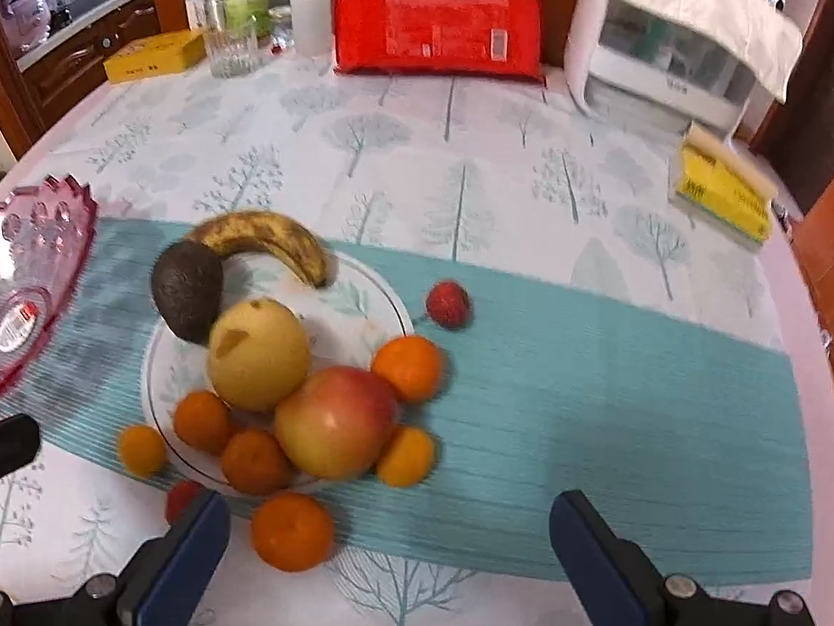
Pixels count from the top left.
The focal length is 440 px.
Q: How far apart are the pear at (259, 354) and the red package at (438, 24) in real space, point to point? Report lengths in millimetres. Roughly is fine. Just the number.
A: 504
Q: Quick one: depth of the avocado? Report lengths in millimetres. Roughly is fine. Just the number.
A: 279
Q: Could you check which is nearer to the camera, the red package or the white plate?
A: white plate
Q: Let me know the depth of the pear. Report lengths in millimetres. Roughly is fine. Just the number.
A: 246
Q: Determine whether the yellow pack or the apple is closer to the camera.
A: apple
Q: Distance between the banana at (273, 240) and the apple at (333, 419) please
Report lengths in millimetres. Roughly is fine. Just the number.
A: 175
